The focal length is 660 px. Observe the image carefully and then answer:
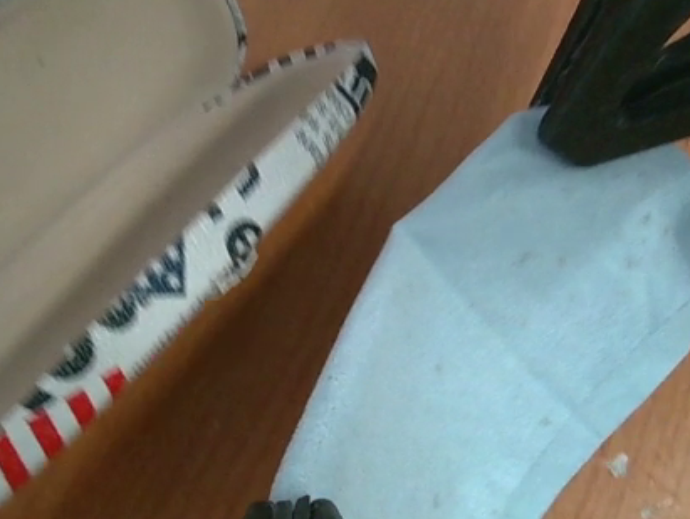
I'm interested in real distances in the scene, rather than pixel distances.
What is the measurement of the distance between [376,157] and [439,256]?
0.198ft

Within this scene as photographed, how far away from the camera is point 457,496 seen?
14.5 centimetres

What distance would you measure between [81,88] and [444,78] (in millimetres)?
111

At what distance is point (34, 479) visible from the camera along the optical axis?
0.493ft

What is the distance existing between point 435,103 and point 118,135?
9.7 centimetres

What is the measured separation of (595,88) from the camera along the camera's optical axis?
0.131 meters

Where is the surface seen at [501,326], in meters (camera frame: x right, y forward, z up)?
(0.035, 0.154, -0.016)

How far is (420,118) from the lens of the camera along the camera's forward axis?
0.683 ft

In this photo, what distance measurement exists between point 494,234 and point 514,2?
0.385 ft

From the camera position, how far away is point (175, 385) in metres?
0.164

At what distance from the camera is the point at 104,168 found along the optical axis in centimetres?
17.6

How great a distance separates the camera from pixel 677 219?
151 millimetres

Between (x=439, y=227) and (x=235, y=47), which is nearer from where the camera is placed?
(x=439, y=227)

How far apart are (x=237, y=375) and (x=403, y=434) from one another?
0.160 ft

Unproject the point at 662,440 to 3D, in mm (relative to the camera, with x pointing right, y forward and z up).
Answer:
(79, 169, -46)

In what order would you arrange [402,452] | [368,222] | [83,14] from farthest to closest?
[368,222] → [83,14] → [402,452]

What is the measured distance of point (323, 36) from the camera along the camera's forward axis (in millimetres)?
220

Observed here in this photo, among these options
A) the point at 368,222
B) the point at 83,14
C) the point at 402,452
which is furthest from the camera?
the point at 368,222

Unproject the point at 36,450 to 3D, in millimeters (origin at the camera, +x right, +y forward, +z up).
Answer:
(-56, 113, -35)

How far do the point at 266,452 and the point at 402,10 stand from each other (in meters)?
0.152

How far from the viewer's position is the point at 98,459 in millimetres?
154

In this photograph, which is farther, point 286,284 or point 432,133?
point 432,133

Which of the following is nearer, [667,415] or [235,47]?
[667,415]
